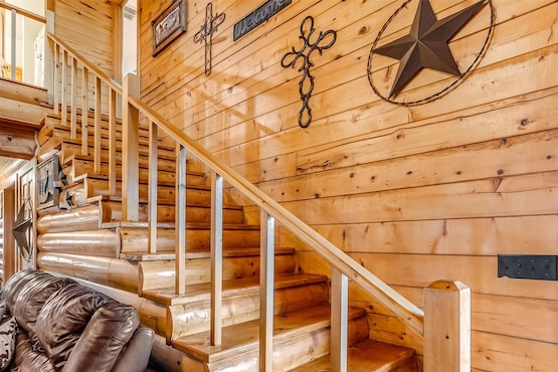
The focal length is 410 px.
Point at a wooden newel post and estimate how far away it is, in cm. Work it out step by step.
Pixel: (130, 150)
Endpoints: (130, 73), (130, 220)
Apparent size = 220 - 73 = 147 px
Actual size: about 81.8 cm
Depth = focal length * actual size / apparent size = 410 * 81.8 / 147 = 228.1 cm
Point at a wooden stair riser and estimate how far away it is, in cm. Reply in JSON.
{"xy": [283, 359], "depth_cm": 182.5}
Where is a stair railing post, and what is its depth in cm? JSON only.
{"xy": [266, 317], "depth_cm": 143.1}
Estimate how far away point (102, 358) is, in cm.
161.2
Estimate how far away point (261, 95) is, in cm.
280.6
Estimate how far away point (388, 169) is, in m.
2.103
